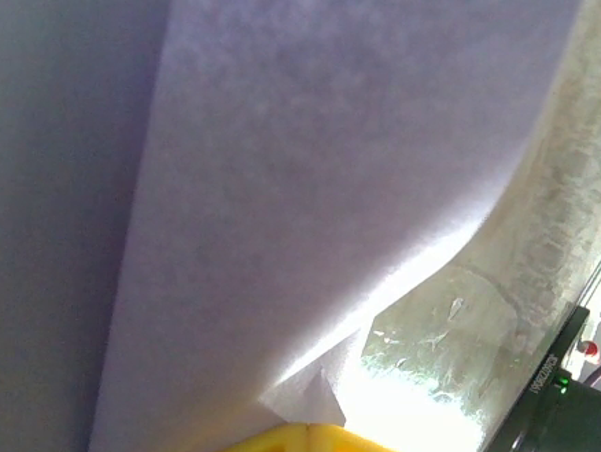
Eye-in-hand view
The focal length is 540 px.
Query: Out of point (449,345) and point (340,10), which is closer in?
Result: point (340,10)
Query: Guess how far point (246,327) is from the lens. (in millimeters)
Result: 73
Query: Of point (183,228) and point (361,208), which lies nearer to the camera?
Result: point (183,228)
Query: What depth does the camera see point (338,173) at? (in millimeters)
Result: 76
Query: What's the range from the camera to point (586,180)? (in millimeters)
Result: 255
